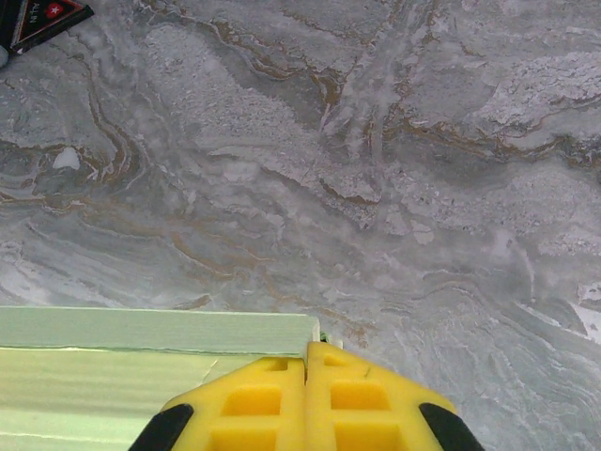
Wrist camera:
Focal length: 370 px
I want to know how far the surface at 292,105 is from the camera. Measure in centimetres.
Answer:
26
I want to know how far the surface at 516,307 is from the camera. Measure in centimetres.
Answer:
21
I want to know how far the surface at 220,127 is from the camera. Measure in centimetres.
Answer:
26
